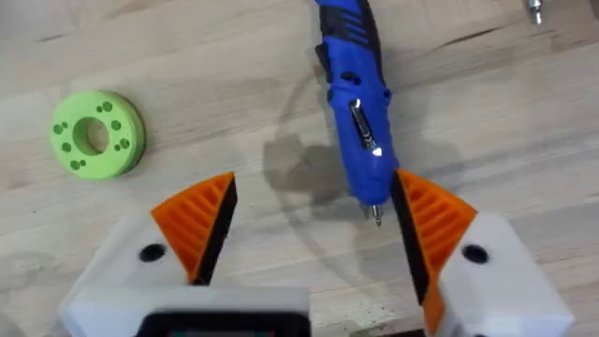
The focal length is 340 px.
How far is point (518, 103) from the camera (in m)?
0.323
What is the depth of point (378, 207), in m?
0.327
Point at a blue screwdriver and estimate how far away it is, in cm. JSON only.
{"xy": [348, 51], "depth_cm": 29.1}
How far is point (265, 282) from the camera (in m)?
0.369
